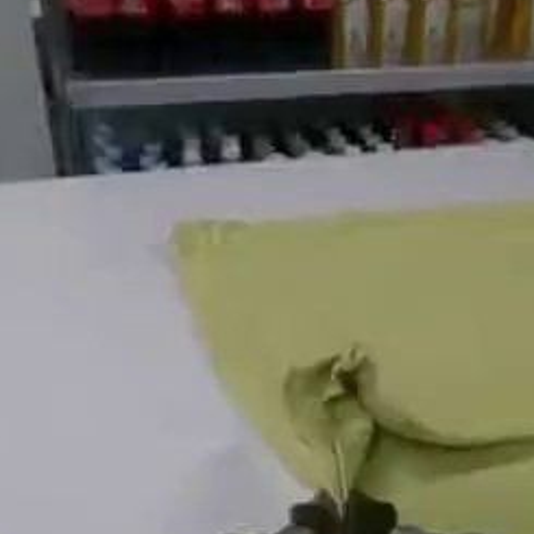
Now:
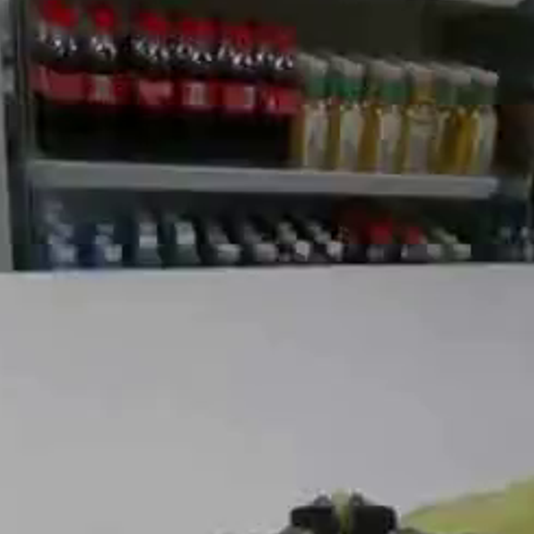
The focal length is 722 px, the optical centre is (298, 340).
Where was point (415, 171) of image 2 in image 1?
[467, 60]
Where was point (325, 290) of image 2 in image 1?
[338, 183]
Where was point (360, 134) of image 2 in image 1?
[405, 24]
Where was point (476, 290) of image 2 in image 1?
[504, 173]
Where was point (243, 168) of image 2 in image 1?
[282, 73]
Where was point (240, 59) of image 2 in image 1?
out of view
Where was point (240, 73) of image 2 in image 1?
out of view
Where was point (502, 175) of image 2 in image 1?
out of view
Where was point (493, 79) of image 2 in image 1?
out of view
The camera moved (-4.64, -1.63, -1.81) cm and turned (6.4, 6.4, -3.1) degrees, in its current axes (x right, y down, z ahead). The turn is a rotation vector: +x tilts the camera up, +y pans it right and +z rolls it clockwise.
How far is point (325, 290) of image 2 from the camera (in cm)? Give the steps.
In image 1: (338, 183)
Lens distortion: small
Without the rotation = (338, 183) rotated by (-6.4, -6.4, 3.1) degrees = (263, 266)
Shift in x = 263 − 325 = -62 px
Pixels from centre = 263 − 298 = -35 px
Depth = (focal length × move right − pixels from centre × move ahead) ÷ shift = (722 × (-4.64) − (-35) × (-1.81)) ÷ (-62) = (-3350.08 − 63.35) ÷ (-62) = -3413.43 ÷ (-62) = 55.1 cm
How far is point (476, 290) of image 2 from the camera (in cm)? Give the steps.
In image 1: (504, 173)
Lens distortion: small
Without the rotation = (504, 173) rotated by (-6.4, -6.4, 3.1) degrees = (422, 268)
Shift in x = 422 − 476 = -54 px
Pixels from centre = 422 − 298 = 124 px
Depth = (focal length × move right − pixels from centre × move ahead) ÷ shift = (722 × (-4.64) − 124 × (-1.81)) ÷ (-54) = (-3350.08 − (-224.44)) ÷ (-54) = -3125.64 ÷ (-54) = 57.9 cm
